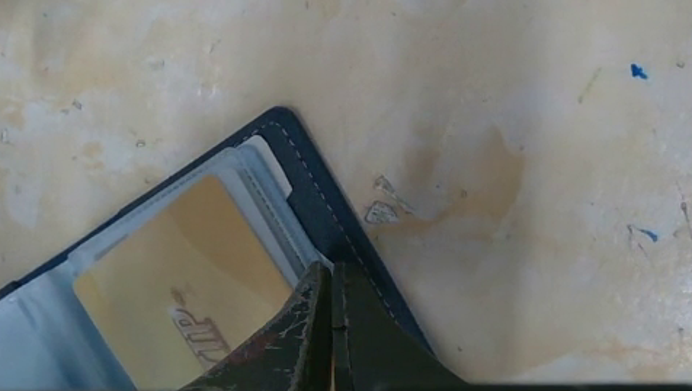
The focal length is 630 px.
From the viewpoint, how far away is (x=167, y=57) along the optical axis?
0.161 metres

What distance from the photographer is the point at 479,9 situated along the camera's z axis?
5.32 inches

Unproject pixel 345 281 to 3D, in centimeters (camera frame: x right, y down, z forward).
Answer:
(0.0, 1.7, 12.9)

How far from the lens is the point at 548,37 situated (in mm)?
132

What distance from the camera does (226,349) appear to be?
160mm

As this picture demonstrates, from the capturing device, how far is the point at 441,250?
5.82 inches

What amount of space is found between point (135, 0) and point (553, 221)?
4.58 inches

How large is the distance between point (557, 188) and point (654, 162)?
0.020 meters

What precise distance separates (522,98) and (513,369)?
0.208 ft

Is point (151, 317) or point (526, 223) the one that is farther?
point (151, 317)

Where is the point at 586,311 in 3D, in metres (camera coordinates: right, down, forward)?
(0.054, 0.026, 0.140)

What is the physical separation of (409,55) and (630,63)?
0.047 metres

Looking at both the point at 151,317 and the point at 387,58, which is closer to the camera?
the point at 387,58

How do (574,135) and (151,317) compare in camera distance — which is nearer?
(574,135)

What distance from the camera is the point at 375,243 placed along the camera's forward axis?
0.501 feet

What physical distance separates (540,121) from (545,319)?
0.148 ft

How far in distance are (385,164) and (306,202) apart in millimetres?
21

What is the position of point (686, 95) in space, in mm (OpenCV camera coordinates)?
(69, -20, 126)

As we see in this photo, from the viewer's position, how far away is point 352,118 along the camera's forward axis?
0.488ft

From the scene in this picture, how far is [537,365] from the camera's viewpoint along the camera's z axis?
0.146m

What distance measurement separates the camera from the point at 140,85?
0.165 m
